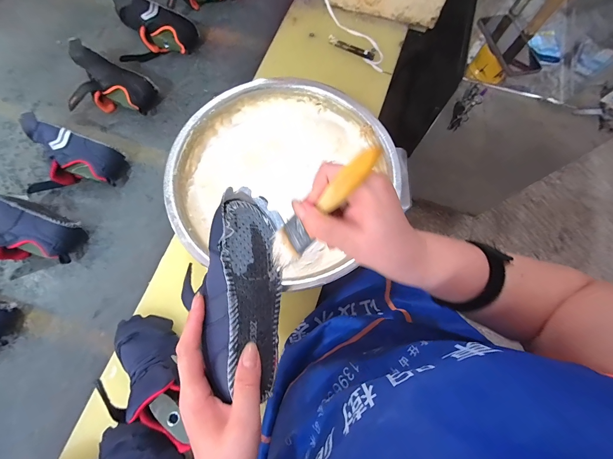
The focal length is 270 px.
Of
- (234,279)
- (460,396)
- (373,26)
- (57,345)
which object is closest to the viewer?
(460,396)

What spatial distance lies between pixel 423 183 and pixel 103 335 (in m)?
1.345

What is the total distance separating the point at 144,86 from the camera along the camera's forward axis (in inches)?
22.06

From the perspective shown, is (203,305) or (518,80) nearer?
(203,305)

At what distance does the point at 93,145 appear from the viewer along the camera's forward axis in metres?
0.505

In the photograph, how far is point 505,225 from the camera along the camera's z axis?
4.300 feet

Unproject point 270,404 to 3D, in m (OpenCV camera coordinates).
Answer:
(-0.050, 0.242, 0.379)

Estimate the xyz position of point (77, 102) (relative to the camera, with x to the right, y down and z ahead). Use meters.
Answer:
(-0.472, -0.263, 0.565)

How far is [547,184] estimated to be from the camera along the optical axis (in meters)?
1.401

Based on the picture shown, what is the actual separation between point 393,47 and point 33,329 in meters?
0.891

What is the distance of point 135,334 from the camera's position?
39.5cm

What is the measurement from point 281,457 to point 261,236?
25.3 centimetres

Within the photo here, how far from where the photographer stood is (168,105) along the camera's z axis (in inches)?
23.85

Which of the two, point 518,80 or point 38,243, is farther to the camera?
point 518,80

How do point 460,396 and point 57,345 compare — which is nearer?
point 460,396

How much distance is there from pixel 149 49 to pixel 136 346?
2.069ft

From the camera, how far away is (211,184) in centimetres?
43.8

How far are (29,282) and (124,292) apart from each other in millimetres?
173

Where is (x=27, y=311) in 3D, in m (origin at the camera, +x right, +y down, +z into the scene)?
(-0.488, 0.143, 0.478)

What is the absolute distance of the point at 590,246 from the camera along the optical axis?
4.260 ft

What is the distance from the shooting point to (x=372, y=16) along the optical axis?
0.635 metres

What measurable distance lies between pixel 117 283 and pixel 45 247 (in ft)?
0.412

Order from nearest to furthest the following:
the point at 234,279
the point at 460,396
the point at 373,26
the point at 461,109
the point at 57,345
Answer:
the point at 460,396 → the point at 234,279 → the point at 57,345 → the point at 373,26 → the point at 461,109
